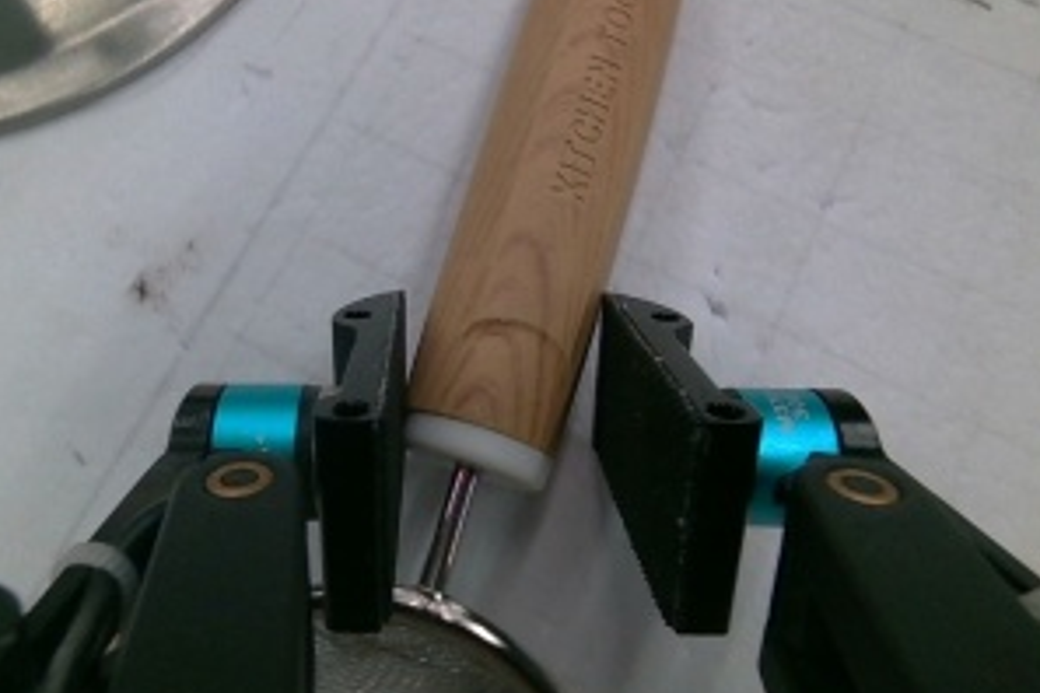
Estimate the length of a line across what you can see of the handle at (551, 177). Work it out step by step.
Physical span ≈ 2.2 cm
Endpoints: (482, 157), (627, 200)
Span in pixels = √((627 − 482)² + (200 − 157)²) = 151 px
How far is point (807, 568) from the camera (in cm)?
6.5
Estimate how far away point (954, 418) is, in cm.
11.1
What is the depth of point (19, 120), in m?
0.13
